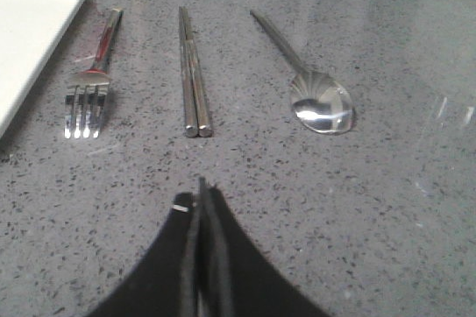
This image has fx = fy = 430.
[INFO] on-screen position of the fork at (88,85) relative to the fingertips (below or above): above
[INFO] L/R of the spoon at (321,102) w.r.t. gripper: right
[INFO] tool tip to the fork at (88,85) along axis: 14 cm
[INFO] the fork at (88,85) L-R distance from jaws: left 6 cm
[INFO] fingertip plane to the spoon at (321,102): 15 cm
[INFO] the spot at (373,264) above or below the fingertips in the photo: below
